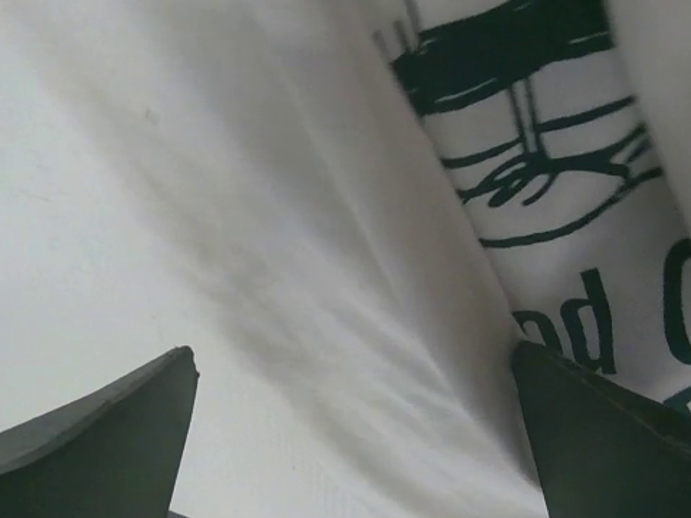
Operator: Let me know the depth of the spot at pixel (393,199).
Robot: About 0.133 m
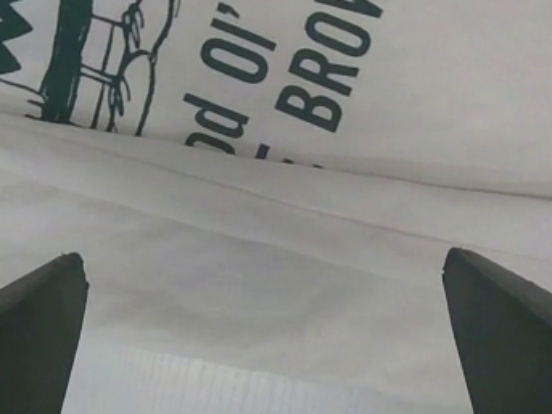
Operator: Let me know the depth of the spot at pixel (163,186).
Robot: About 0.275 m
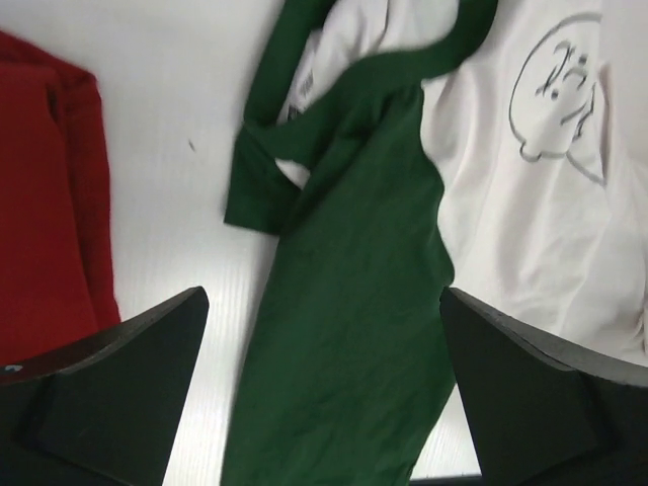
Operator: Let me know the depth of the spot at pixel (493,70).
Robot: About 0.282 m
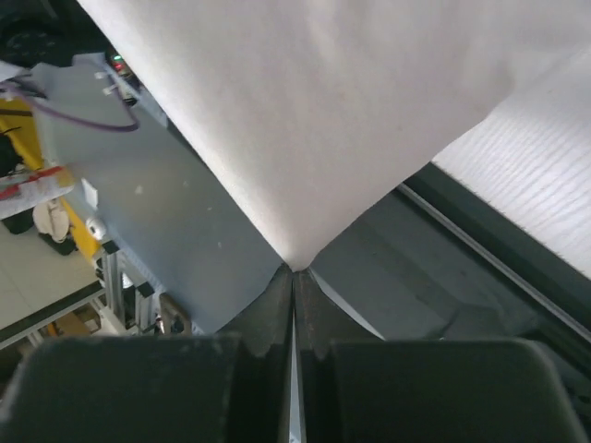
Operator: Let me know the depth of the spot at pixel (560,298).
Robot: About 0.235 m
